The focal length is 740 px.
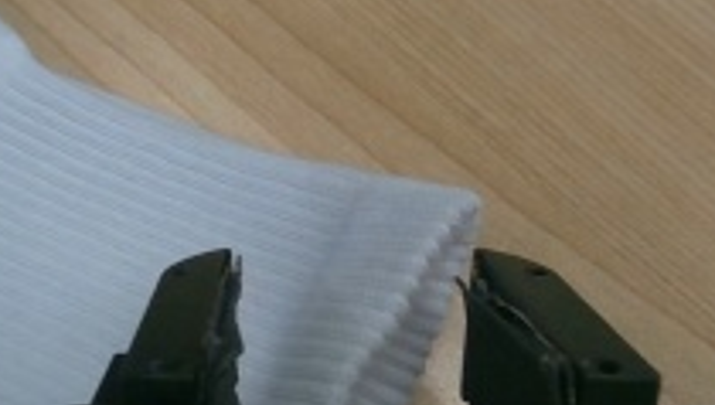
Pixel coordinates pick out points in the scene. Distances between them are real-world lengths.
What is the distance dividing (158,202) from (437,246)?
0.056 m

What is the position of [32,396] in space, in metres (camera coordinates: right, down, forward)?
(-0.055, 0.033, 0.119)

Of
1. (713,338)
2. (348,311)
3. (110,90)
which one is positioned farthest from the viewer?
(110,90)

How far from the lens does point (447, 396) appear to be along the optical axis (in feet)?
0.405

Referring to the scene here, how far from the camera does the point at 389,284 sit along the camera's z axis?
12.3 cm

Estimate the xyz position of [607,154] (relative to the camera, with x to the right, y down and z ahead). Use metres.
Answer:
(0.051, -0.009, 0.161)

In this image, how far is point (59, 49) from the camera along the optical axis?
0.169 metres

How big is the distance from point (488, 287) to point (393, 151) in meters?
0.071

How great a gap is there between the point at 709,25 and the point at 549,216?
63 mm

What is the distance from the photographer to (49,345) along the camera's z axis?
0.124 m

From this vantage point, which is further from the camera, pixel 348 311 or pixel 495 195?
pixel 495 195

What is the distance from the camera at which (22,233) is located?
0.454ft

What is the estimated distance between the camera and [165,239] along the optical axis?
13.8 centimetres

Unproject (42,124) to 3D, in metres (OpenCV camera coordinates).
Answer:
(-0.068, -0.017, 0.156)

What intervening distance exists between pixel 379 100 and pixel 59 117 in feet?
0.228

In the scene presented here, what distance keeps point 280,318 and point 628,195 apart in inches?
3.03

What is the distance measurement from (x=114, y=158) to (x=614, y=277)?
10.3cm

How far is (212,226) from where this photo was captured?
141 millimetres

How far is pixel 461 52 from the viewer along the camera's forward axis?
172 mm

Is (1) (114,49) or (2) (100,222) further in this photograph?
(1) (114,49)

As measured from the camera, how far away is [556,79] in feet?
0.554

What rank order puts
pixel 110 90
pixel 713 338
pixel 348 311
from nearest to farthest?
pixel 348 311 < pixel 713 338 < pixel 110 90

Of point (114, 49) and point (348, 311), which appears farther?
point (114, 49)
